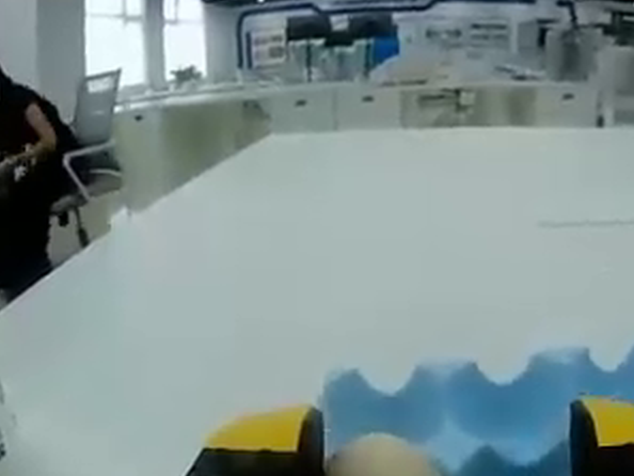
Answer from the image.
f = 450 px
Which would the camera see as farther away: point (310, 255) or point (543, 5)? Point (543, 5).
Pick the farther one: point (156, 71) or point (477, 455). Point (156, 71).
Point (464, 436) — depth? 5 inches.
Give me the direct distance from point (464, 436) to point (310, 255). 10 inches.
How far off is point (487, 425) from whoever took this picture? 6 inches.
What is the distance between the camera and point (201, 65)? 222 inches.
